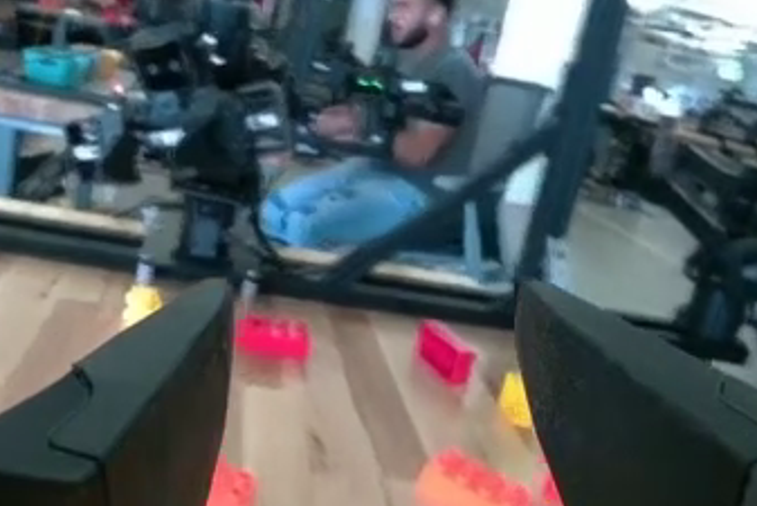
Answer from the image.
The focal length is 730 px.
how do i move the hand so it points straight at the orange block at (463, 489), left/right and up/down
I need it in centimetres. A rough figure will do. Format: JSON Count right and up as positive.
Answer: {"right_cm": 8, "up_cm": -28}
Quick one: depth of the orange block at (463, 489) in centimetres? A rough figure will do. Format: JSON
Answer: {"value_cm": 46}
